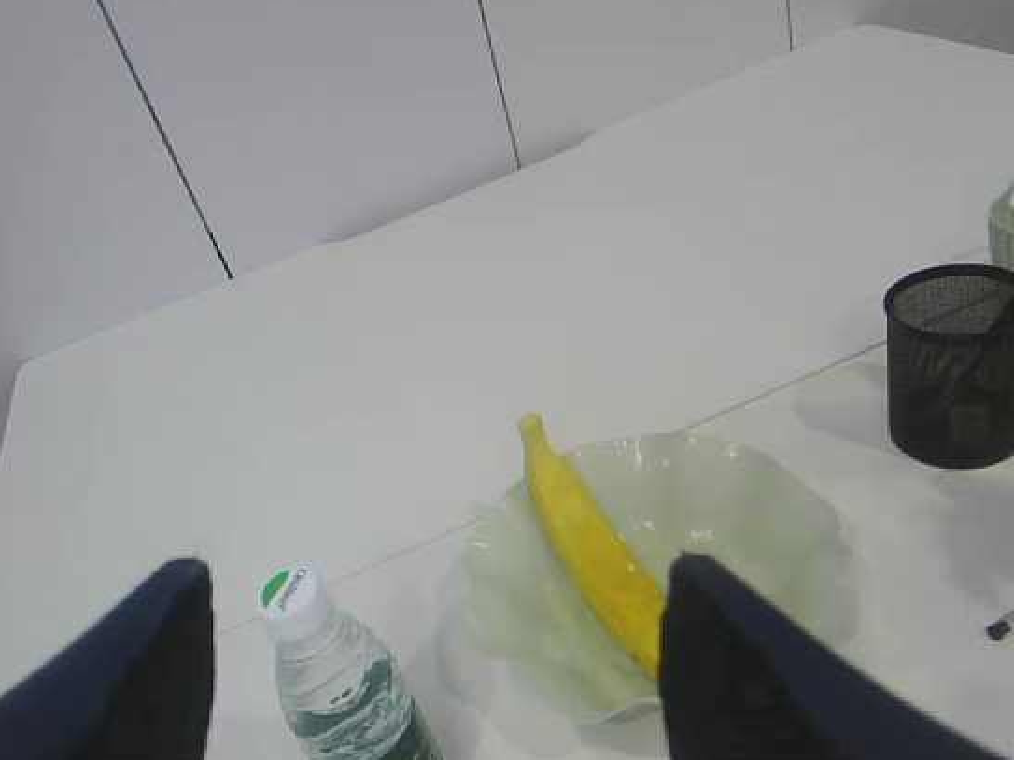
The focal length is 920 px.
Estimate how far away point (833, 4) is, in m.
1.189
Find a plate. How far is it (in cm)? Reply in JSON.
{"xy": [772, 523], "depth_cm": 54.5}
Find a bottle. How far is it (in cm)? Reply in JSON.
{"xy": [352, 729], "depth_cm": 42.9}
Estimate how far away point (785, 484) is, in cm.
54.2
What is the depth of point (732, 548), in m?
0.569
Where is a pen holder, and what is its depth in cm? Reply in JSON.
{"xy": [953, 365], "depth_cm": 54.3}
